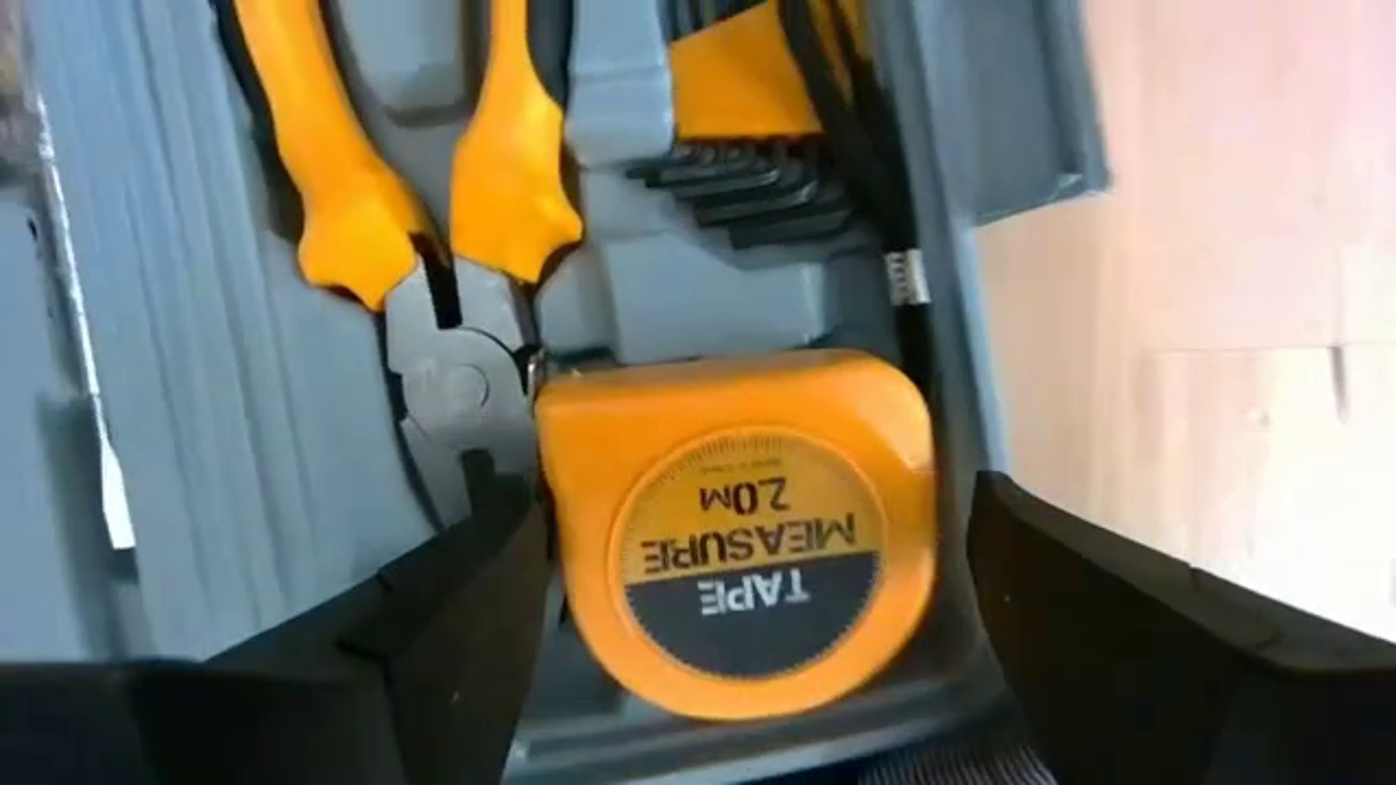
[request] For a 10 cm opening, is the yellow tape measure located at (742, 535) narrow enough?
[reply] Yes.
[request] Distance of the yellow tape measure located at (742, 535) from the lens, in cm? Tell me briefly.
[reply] Approximately 10.0 cm.
